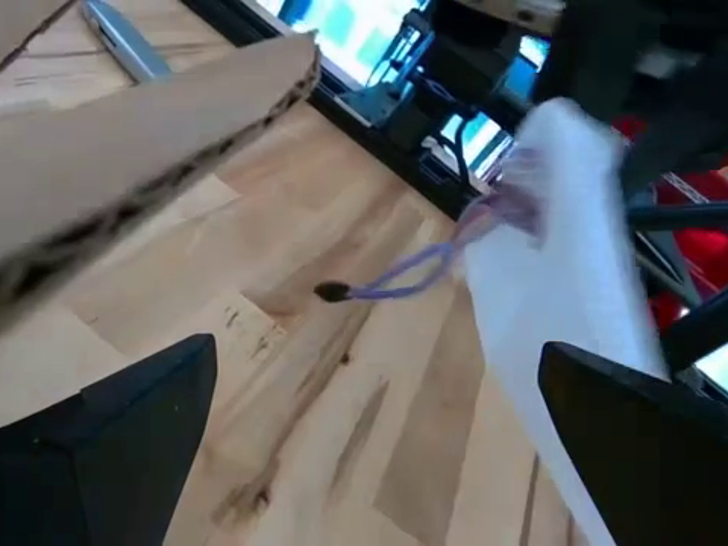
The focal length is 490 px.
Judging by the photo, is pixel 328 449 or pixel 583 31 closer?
pixel 583 31

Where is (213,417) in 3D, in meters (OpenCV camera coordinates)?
(-0.071, 0.068, 0.223)

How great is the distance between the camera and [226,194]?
34.7cm

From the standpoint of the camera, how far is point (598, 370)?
3.48 inches

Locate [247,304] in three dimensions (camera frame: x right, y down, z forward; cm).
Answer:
(-6.9, 1.8, 28.6)

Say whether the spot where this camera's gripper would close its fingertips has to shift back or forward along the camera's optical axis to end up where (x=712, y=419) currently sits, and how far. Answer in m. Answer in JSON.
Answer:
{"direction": "back", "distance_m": 0.038}

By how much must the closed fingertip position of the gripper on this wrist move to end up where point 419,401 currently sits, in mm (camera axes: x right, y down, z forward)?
(33, 61, 205)

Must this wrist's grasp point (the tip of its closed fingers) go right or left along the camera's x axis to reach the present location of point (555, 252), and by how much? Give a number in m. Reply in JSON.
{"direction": "right", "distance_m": 0.060}

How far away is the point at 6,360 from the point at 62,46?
0.29 meters

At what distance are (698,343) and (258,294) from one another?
1.545ft

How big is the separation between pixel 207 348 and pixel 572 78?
0.15 metres

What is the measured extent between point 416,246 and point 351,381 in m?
0.20

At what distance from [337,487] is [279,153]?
292 mm

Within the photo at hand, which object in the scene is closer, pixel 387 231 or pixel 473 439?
pixel 473 439

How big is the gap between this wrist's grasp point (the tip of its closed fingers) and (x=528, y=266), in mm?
86

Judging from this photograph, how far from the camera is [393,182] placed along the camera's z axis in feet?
1.73

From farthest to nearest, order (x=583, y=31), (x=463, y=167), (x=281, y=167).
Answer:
1. (x=463, y=167)
2. (x=281, y=167)
3. (x=583, y=31)

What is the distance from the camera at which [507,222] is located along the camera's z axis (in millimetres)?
181

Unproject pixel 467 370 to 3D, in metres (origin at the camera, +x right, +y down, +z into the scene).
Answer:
(0.075, 0.072, 0.368)

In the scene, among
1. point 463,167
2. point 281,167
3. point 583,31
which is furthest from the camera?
point 463,167

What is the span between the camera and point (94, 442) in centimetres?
5.9

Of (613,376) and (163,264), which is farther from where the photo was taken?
(163,264)

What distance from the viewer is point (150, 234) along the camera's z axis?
0.915 feet

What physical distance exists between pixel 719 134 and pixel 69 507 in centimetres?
20.4

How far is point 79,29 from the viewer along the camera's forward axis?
0.39 meters

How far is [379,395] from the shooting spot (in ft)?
0.98

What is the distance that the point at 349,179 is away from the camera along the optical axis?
1.548ft
